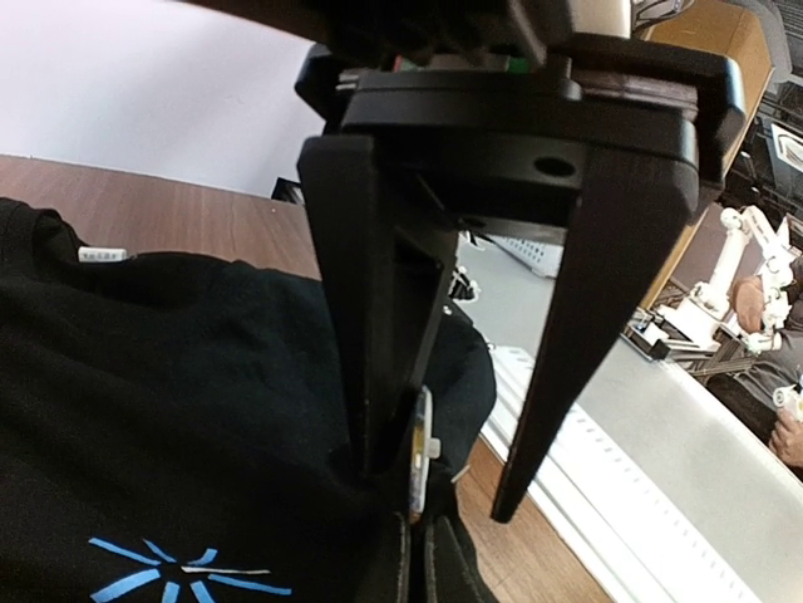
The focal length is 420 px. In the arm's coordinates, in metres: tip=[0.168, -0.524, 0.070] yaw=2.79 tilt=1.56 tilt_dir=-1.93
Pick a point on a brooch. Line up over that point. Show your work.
Brooch: at (419, 451)
Going straight down, the gripper lands at: (416, 532)
Error right in the image ~ -0.006 m
Error up in the image ~ 0.011 m
Image right, in the arm's axes = (cos(yaw), sin(yaw)) = (cos(2.79), sin(2.79)) = (-0.939, 0.344)
Image up, in the arm's axes = (-sin(yaw), cos(yaw)) = (-0.344, -0.939)
Move = error right * image right + error up * image up = -0.006 * (-0.939, 0.344) + 0.011 * (-0.344, -0.939) = (0.002, -0.012) m
New position = tip + move = (0.168, -0.524) + (0.002, -0.012) = (0.170, -0.536) m
Length of the move = sqrt(0.002**2 + (-0.012)**2) = 0.012 m
Lined up before the move (within 0.02 m)? 0.012 < 0.02, so yes
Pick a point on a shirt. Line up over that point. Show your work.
Shirt: at (151, 377)
Going straight down, the gripper lands at: (416, 532)
Error right in the image ~ -0.105 m
Error up in the image ~ 0.070 m
Image right, in the arm's axes = (cos(yaw), sin(yaw)) = (cos(2.79), sin(2.79)) = (-0.939, 0.344)
Image up, in the arm's axes = (-sin(yaw), cos(yaw)) = (-0.344, -0.939)
Move = error right * image right + error up * image up = -0.105 * (-0.939, 0.344) + 0.070 * (-0.344, -0.939) = (0.075, -0.102) m
New position = tip + move = (0.168, -0.524) + (0.075, -0.102) = (0.243, -0.626) m
Length of the move = sqrt(0.075**2 + (-0.102)**2) = 0.127 m
Lined up before the move (within 0.02 m)? 0.127 >= 0.02, so no
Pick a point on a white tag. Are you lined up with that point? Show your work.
White tag: at (101, 253)
Going straight down, the gripper lands at: (416, 532)
Error right in the image ~ -0.174 m
Error up in the image ~ 0.121 m
Image right, in the arm's axes = (cos(yaw), sin(yaw)) = (cos(2.79), sin(2.79)) = (-0.939, 0.344)
Image up, in the arm's axes = (-sin(yaw), cos(yaw)) = (-0.344, -0.939)
Move = error right * image right + error up * image up = -0.174 * (-0.939, 0.344) + 0.121 * (-0.344, -0.939) = (0.122, -0.173) m
New position = tip + move = (0.168, -0.524) + (0.122, -0.173) = (0.290, -0.697) m
Length of the move = sqrt(0.122**2 + (-0.173)**2) = 0.212 m
Lined up (within 0.02 m)? 0.212 >= 0.02, so no
